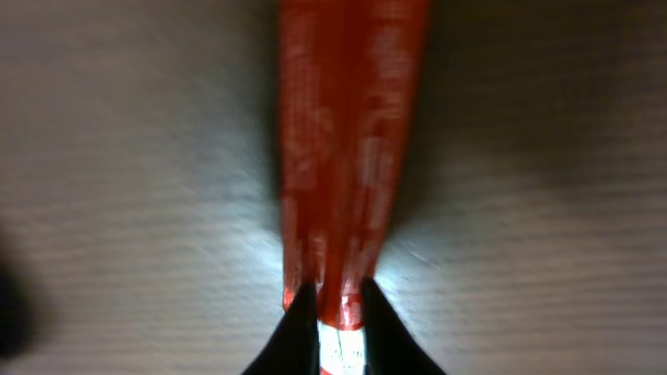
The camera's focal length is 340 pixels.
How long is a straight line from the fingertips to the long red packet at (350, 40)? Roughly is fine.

~3 inches.

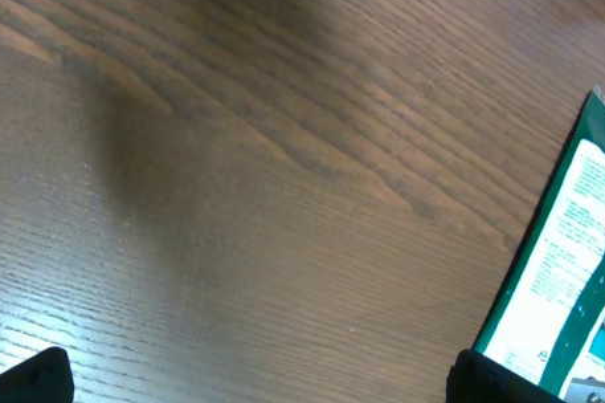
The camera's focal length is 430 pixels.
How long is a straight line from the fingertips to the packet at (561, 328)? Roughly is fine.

~13 inches.

